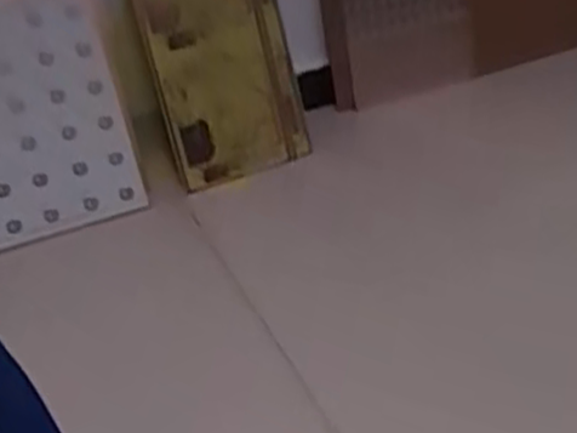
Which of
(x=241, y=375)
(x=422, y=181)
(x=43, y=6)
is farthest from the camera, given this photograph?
(x=422, y=181)

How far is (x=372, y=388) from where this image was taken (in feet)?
4.570

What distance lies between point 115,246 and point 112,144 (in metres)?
0.188

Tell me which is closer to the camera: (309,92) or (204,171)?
(204,171)

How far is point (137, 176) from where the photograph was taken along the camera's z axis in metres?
1.630

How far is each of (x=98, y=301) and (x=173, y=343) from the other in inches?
6.30

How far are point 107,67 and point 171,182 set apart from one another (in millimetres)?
235

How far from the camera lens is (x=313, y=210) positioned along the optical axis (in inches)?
67.19

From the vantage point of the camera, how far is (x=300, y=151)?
5.634 feet

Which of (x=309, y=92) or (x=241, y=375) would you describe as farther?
(x=309, y=92)

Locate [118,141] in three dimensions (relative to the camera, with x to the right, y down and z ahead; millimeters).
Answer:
(-306, -135, 1621)

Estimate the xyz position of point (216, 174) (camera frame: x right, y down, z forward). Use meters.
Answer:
(-0.135, -0.080, 1.678)

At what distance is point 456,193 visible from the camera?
1711mm

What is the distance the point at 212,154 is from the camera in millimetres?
1701

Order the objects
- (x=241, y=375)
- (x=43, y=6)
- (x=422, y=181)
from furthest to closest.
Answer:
(x=422, y=181), (x=43, y=6), (x=241, y=375)

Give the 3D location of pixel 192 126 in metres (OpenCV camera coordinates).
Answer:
(-0.177, -0.165, 1.649)

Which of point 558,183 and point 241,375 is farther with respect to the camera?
point 558,183

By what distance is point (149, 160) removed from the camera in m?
1.654

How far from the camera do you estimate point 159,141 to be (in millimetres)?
1651

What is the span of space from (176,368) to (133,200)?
1.106 ft

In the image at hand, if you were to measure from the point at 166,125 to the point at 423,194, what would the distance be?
1.670 ft

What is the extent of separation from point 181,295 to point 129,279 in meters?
0.100

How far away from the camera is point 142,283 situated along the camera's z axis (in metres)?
1.527
